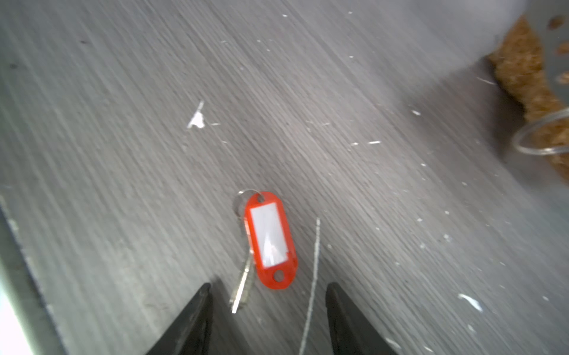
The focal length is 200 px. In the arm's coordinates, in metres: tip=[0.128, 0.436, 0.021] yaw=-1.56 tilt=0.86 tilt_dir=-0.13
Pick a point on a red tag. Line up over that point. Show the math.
Red tag: at (271, 239)
Going straight down, the gripper lands at: (266, 290)
Error right in the image ~ 0.002 m
Error up in the image ~ 0.023 m
Image right, in the arm's axes = (cos(yaw), sin(yaw)) = (cos(-1.56), sin(-1.56)) = (0.011, -1.000)
Image up, in the arm's axes = (-sin(yaw), cos(yaw)) = (1.000, 0.011)
Move = error right * image right + error up * image up = 0.002 * (0.011, -1.000) + 0.023 * (1.000, 0.011) = (0.023, -0.002) m
Target = tip + move = (0.128, 0.436) + (0.023, -0.002) = (0.151, 0.434) m
Length of the move = sqrt(0.023**2 + (-0.002)**2) = 0.023 m
Lined up already (within 0.02 m)? 0.023 >= 0.02, so no
